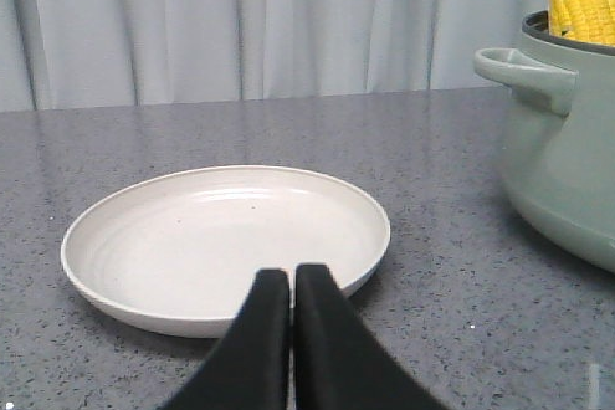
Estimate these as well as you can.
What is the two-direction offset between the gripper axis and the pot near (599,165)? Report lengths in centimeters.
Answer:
right by 16.9 cm / down by 5.5 cm
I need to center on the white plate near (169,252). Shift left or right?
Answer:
left
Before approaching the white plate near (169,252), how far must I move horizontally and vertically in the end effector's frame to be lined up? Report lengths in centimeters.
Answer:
left by 7.2 cm / down by 13.2 cm
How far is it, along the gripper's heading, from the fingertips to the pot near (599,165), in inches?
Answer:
7.9 in
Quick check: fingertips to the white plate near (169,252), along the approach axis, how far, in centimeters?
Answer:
24.4 cm
